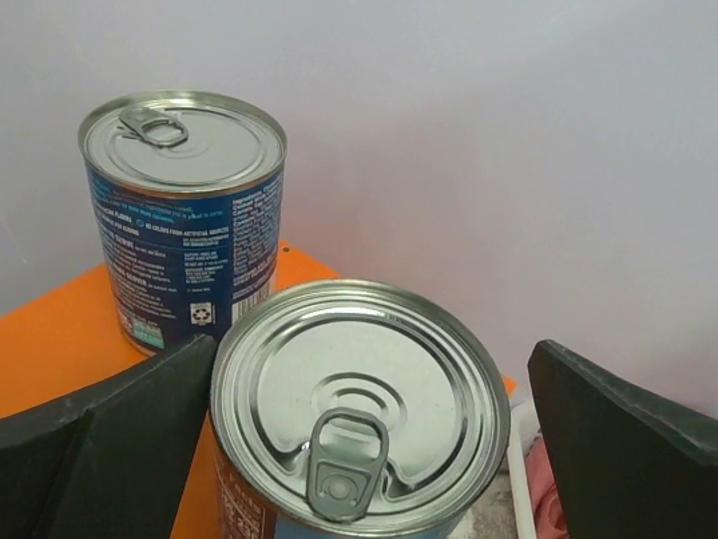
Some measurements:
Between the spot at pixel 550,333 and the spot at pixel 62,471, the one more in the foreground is the spot at pixel 62,471.
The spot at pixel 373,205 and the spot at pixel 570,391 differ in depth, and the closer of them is the spot at pixel 570,391.
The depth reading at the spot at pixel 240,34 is 32.8 centimetres.
